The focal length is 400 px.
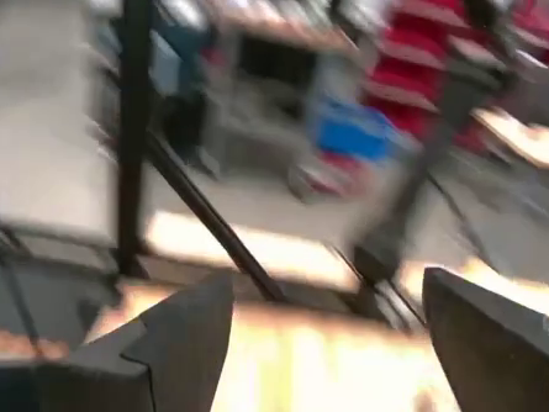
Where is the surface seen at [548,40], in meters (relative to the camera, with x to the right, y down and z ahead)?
(2.094, -1.268, 2.954)

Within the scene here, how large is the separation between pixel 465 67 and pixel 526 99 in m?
2.768

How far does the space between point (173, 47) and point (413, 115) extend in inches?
75.34

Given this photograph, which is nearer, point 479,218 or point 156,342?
point 156,342

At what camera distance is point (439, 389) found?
0.533m

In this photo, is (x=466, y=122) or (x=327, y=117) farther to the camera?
(x=327, y=117)

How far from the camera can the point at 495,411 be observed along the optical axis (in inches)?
2.75

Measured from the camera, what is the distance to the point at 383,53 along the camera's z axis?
114.37 inches

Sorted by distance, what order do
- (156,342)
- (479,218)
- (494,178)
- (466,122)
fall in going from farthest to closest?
(494,178)
(479,218)
(466,122)
(156,342)

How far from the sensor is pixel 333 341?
57.1cm

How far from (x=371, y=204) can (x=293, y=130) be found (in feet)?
2.314

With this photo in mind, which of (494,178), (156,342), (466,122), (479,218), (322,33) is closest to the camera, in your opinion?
(156,342)

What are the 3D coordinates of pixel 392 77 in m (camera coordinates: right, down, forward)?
(0.898, -0.974, 2.987)

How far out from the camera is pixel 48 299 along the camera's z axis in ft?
1.752

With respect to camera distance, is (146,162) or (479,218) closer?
(146,162)

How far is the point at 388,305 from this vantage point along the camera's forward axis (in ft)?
2.032

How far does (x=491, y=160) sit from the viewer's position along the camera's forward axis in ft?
10.717

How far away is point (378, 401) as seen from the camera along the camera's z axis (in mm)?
499

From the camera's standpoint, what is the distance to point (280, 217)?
7.402 feet

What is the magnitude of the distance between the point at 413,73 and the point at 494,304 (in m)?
3.226

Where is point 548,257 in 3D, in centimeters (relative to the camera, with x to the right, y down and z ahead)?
(172.4, 32.2, 242.0)

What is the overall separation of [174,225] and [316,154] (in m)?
1.858

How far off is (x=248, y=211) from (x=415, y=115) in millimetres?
1713
